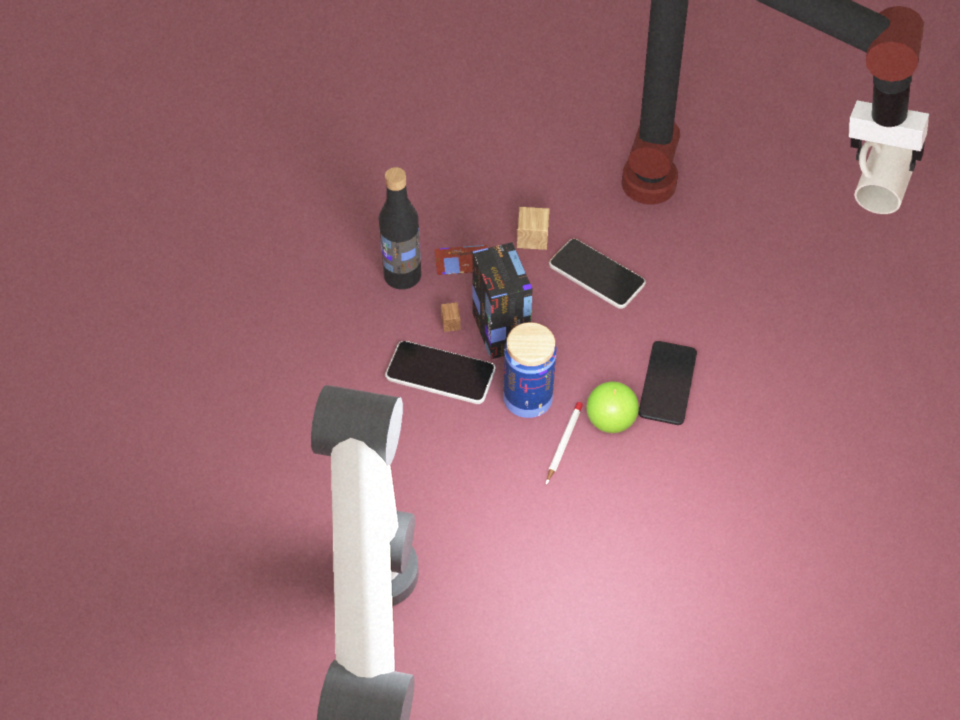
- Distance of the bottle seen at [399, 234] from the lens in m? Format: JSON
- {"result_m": 2.05}
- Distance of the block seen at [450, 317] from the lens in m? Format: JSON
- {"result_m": 2.09}
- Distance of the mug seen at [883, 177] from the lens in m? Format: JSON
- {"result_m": 2.08}
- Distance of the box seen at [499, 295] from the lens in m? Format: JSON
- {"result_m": 1.96}
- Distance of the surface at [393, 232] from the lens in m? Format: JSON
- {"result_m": 2.05}
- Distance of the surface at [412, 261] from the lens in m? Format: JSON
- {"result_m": 2.11}
